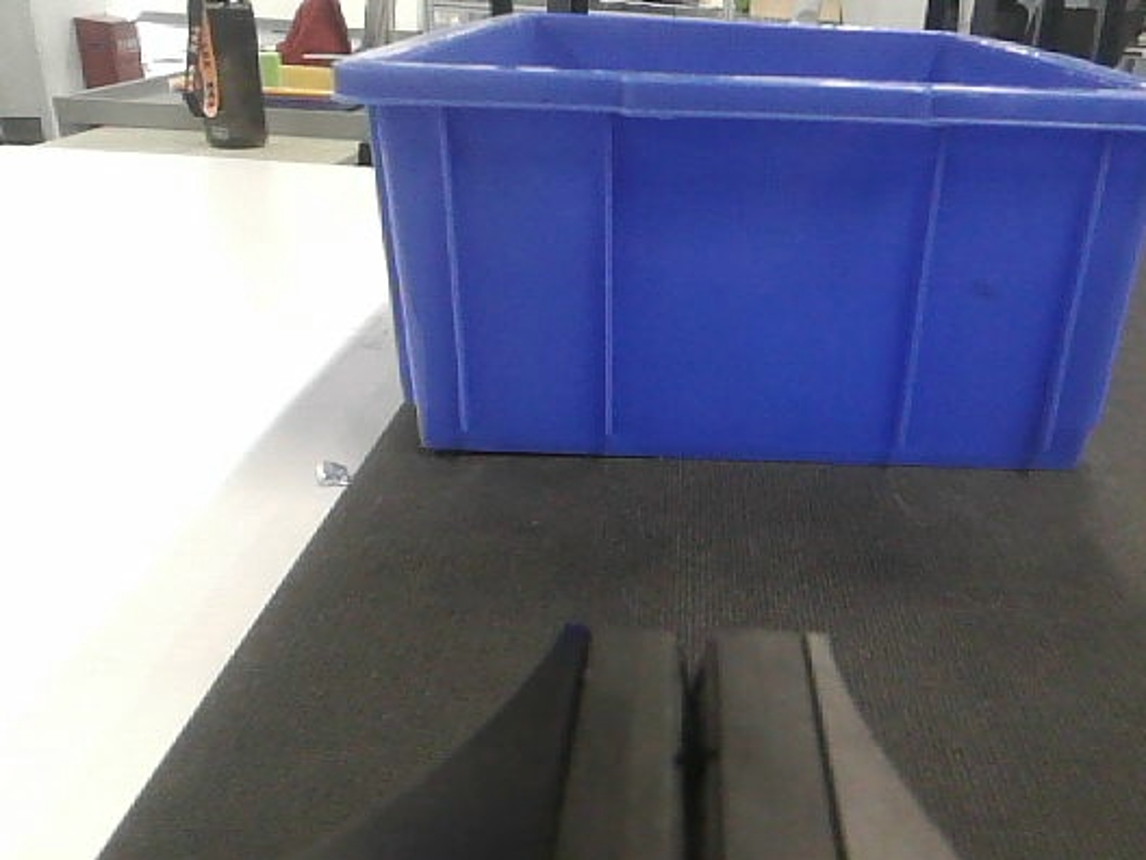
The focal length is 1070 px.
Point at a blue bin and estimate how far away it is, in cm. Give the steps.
Pixel: (771, 242)
Opposite edges: (382, 227), (1141, 251)
Span in the image = sqrt((1141 - 382)^2 + (251 - 227)^2) = 759 px
True span ≈ 32.4 cm
Depth = focal length * true span / span in the image = 1070 * 32.4 / 759 = 45.7 cm
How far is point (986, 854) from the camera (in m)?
0.285
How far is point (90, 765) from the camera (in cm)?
32.3
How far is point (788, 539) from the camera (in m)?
0.439
